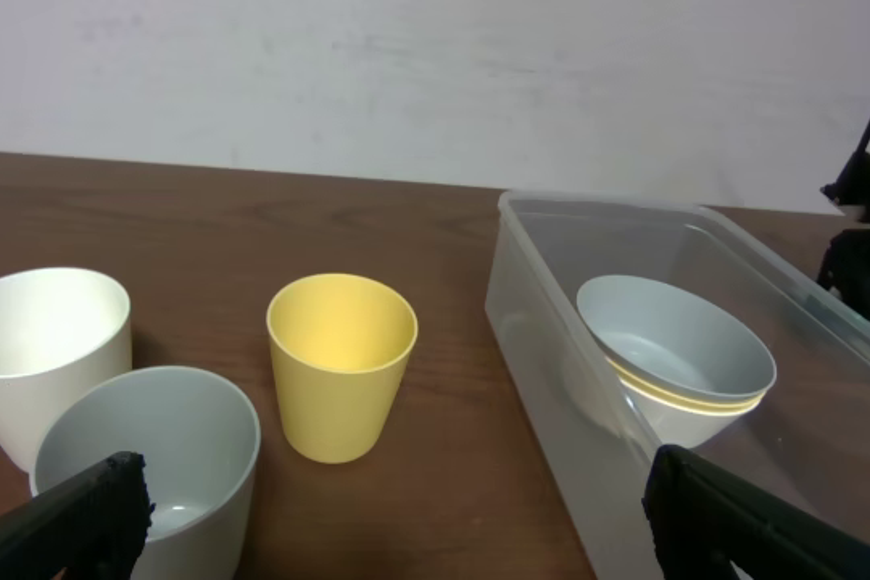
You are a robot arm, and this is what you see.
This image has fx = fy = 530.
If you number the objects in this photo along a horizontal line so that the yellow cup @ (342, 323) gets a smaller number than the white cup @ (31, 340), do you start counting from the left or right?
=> right
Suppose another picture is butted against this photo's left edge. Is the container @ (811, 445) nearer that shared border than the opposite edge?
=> no
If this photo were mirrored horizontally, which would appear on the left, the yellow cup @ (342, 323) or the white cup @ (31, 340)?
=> the yellow cup
